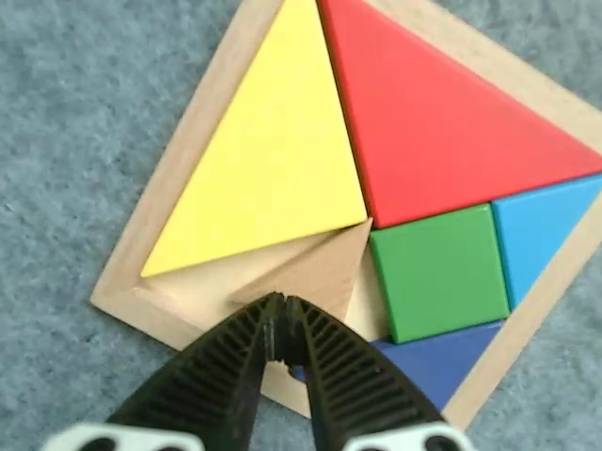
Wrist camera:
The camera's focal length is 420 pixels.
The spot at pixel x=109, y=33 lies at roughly 0.118m from the camera.
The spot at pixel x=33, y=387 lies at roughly 0.138m from the camera.
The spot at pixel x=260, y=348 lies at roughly 0.106m from the camera.
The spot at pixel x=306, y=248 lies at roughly 0.125m from the camera.
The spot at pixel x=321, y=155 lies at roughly 0.116m from the camera.
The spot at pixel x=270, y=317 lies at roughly 0.110m from the camera.
